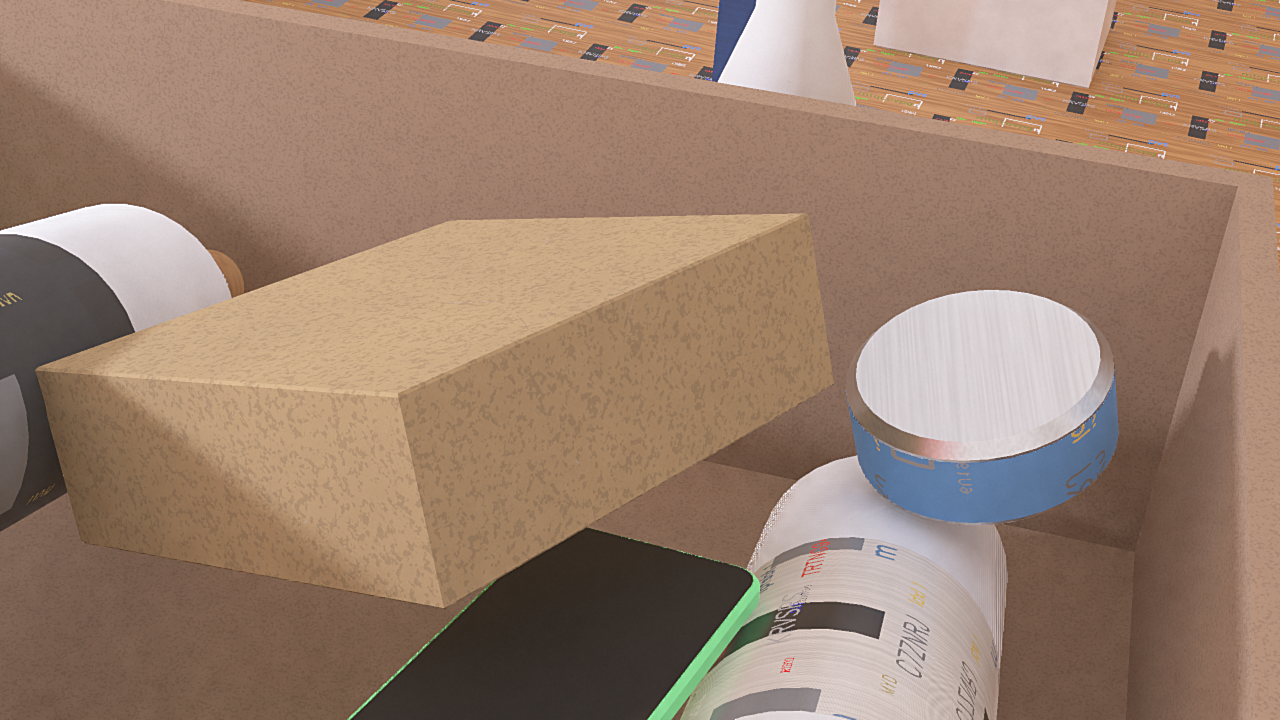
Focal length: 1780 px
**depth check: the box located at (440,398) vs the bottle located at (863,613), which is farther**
the bottle

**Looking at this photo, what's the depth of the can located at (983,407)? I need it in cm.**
55.1 centimetres

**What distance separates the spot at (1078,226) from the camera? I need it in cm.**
65.2 centimetres

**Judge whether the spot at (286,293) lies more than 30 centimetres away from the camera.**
yep

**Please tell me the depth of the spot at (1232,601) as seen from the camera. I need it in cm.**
46.8 centimetres

